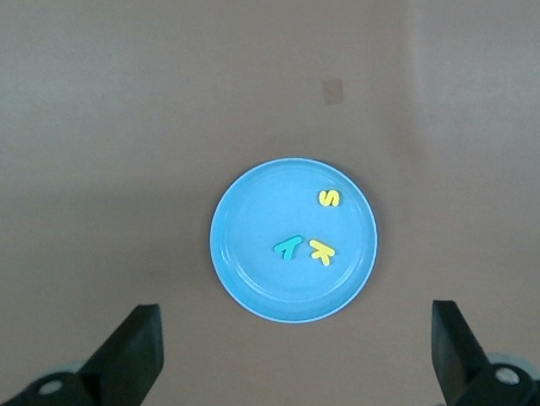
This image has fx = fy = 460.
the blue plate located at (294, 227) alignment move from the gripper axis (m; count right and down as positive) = (-0.032, 0.081)
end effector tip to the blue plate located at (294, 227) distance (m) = 0.401
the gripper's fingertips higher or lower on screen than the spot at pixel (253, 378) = higher
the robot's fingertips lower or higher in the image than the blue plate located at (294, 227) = lower
